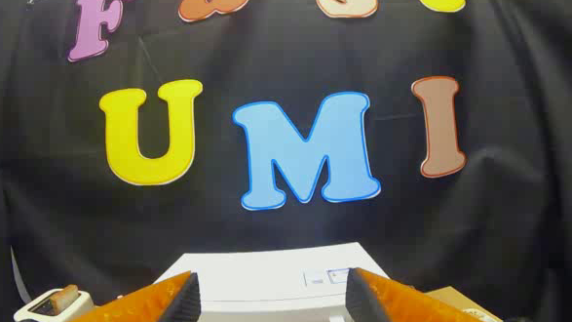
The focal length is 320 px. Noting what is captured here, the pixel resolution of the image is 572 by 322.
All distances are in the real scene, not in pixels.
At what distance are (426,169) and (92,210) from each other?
0.905 m

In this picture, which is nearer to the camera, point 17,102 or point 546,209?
point 546,209

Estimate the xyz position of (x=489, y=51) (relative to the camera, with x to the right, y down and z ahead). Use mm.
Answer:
(604, -361, 749)

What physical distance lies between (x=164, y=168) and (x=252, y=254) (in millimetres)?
331

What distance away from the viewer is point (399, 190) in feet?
2.487

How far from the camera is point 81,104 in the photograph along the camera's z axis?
0.781 metres

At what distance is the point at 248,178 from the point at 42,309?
0.606m

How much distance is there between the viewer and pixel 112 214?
76.5 cm

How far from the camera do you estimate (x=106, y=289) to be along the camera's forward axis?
29.93 inches

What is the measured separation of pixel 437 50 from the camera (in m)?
0.770

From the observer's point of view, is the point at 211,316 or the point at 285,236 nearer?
the point at 211,316

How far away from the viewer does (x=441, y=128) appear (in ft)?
2.492

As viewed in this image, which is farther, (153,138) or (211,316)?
(153,138)

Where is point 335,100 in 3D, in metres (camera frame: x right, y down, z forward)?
(0.122, -0.170, 0.762)

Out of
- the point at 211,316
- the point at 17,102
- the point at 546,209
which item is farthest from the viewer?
the point at 17,102

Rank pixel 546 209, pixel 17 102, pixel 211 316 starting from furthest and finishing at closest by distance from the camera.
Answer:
pixel 17 102, pixel 546 209, pixel 211 316

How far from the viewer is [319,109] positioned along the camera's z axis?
762mm

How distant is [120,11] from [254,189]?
76.6 centimetres

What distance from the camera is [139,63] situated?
0.793m

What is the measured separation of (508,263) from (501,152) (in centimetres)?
37.4

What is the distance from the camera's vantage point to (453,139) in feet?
2.493

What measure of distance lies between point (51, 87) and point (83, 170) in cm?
34.2

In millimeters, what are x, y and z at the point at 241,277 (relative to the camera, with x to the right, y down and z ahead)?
(-78, 239, 532)
